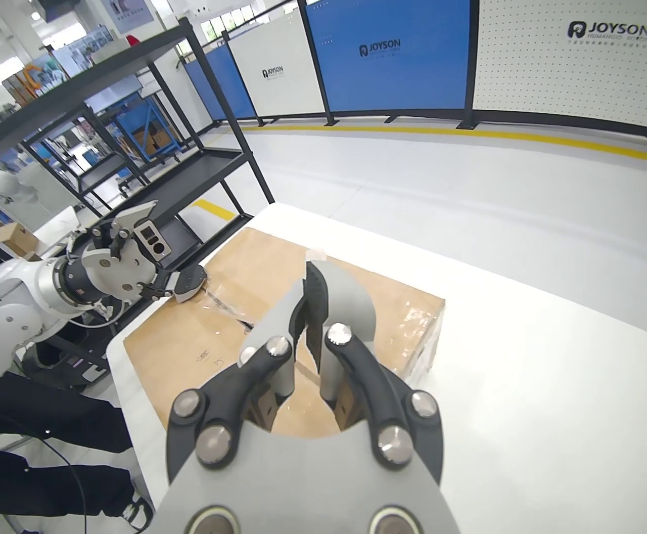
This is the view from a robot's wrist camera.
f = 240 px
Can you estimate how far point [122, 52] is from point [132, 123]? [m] Approximately 2.671 m.
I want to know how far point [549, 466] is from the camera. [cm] 22.8 cm, roughly.
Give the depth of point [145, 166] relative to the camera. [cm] 264.8 cm, roughly.
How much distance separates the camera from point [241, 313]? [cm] Close to 28.4 cm.
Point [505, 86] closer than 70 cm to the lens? no
